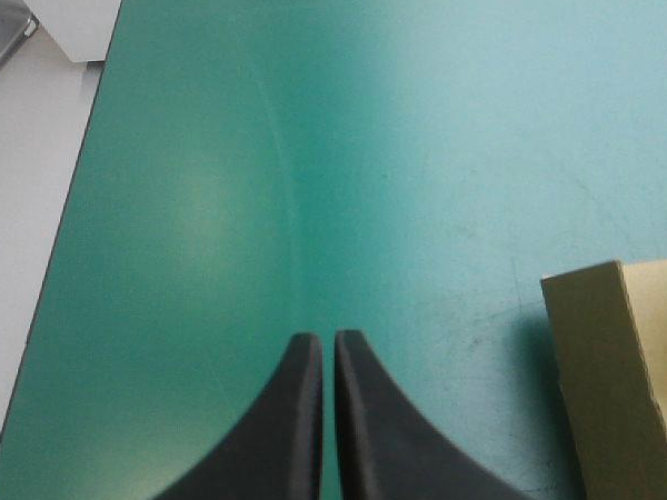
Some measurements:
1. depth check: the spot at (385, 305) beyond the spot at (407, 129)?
No.
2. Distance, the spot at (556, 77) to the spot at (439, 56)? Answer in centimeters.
Roughly 8.0 centimetres.
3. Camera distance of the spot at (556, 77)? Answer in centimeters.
Roughly 37.5 centimetres.
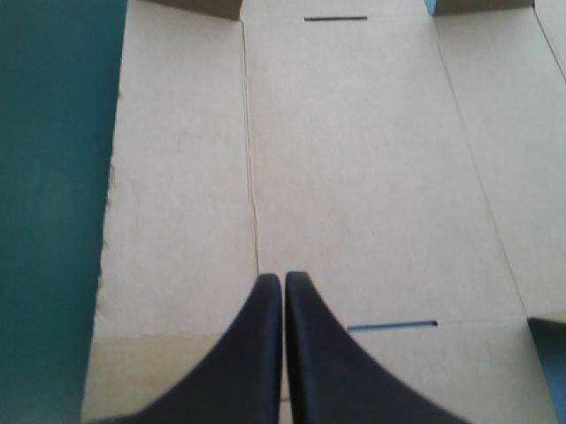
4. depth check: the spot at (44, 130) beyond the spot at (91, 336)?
Yes.
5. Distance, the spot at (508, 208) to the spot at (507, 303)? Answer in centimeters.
Roughly 7.2 centimetres.
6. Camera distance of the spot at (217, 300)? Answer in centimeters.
Roughly 28.4 centimetres.
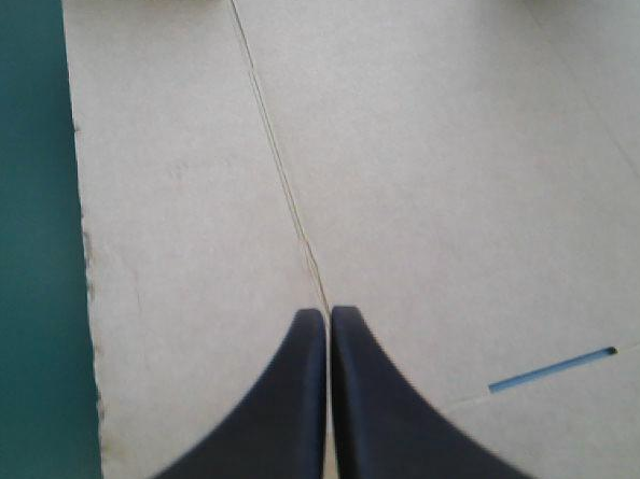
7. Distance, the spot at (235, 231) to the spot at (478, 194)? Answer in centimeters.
Roughly 13.1 centimetres.
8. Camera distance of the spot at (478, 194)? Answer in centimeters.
Roughly 28.5 centimetres.
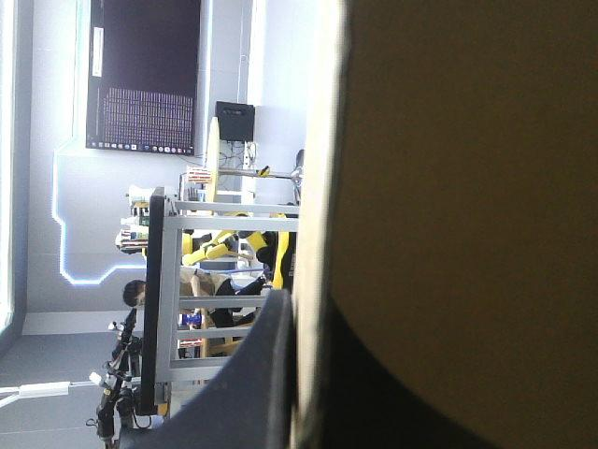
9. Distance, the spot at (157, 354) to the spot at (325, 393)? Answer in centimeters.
Roughly 259.6 centimetres.
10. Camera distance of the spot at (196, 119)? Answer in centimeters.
Roughly 596.6 centimetres.
